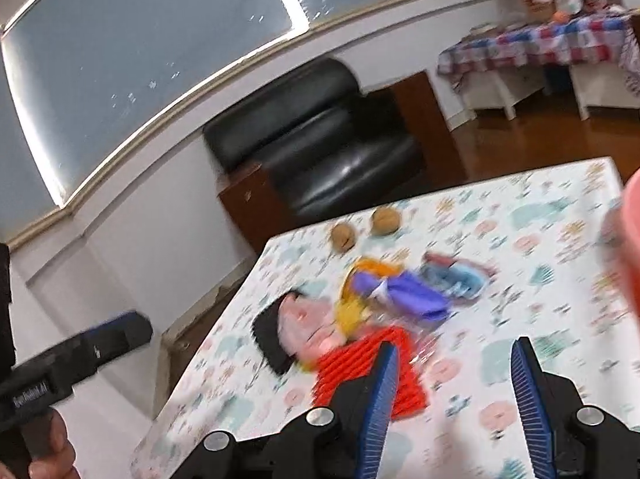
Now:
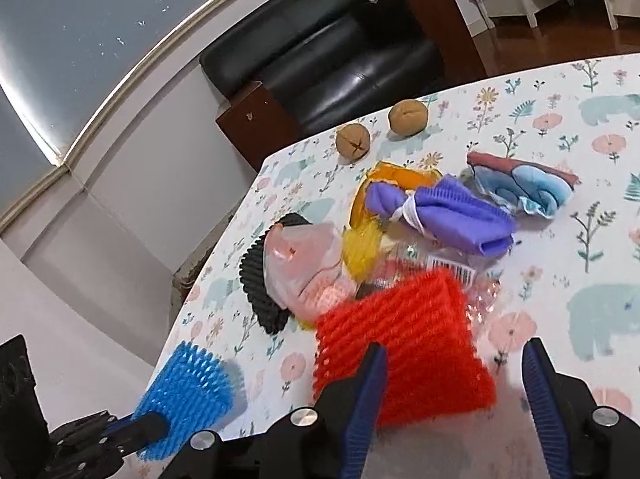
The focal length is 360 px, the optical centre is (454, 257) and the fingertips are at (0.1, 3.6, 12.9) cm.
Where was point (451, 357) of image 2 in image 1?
[404, 384]
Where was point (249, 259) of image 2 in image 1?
[261, 319]
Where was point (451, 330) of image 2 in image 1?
[405, 367]
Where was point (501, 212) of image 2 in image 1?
[441, 294]
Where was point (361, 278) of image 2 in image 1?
[348, 334]
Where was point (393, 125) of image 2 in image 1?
[374, 226]
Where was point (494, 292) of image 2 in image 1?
[434, 345]
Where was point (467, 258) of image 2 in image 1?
[417, 322]
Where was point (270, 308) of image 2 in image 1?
[278, 355]
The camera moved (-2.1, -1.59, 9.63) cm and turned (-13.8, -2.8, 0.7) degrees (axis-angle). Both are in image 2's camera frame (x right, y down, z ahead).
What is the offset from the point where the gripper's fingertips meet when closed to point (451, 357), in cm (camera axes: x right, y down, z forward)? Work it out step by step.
Match in image 1: (404, 384)
Lens distortion: too large to triangulate
Estimated depth: about 12.8 cm
Right of the camera = (x - centre x) * depth / focal length = (451 - 454) * 12.8 / 360 = -0.1 cm
Down from the camera = (y - centre y) * depth / focal length = (357 - 257) * 12.8 / 360 = 3.6 cm
From the fingertips = (right, down, depth) - fingertips = (-0.1, 3.6, 12.8) - (0.1, 3.6, 12.9) = (-0.2, 0.0, -0.1) cm
Between the fingers? yes
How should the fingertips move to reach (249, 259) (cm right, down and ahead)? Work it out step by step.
Match in image 1: (261, 319)
Lens distortion: too large to triangulate
Estimated depth: about 26.9 cm
Right of the camera: about -17.4 cm
Down from the camera: about 0.2 cm
From the fingertips = (right, down, depth) - fingertips = (-17.4, 0.2, 26.9) - (0.1, 3.6, 12.9) = (-17.5, -3.4, 14.0) cm
Between the fingers? no
